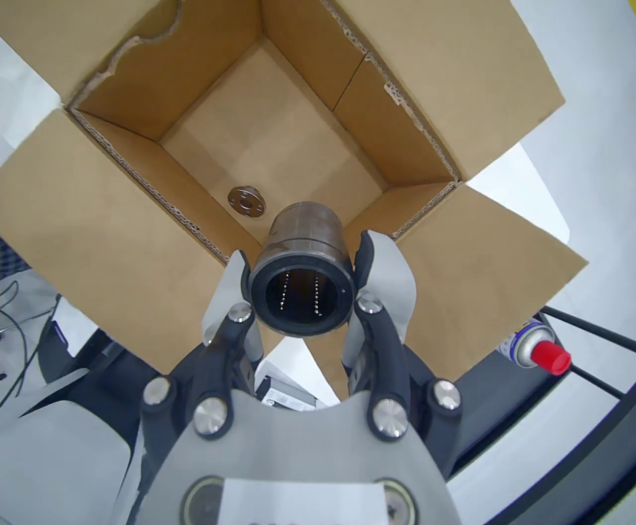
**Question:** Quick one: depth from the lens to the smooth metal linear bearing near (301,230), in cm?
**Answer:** 11.2 cm

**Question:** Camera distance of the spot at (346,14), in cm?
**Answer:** 19.0 cm

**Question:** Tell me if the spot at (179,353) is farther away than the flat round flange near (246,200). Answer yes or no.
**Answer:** No

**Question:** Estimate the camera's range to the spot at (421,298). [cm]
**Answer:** 21.3 cm

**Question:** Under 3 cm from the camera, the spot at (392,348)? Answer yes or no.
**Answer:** No

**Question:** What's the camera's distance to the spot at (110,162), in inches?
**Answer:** 7.9 in

